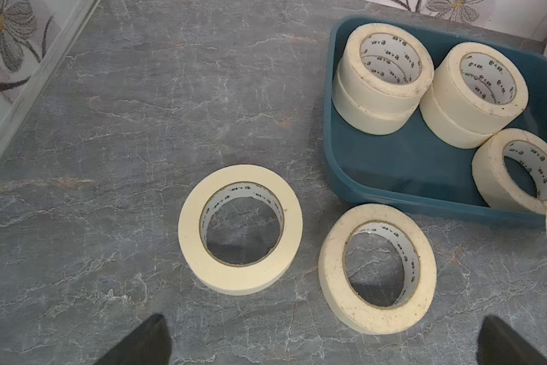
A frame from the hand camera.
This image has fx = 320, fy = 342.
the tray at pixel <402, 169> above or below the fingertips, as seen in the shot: above
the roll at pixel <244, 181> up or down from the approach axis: down
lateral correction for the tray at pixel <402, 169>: right by 106 millimeters
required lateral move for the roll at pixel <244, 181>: left
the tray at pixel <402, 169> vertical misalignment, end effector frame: down by 114 millimeters
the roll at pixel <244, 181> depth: 325 millimeters
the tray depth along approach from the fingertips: 293 millimeters
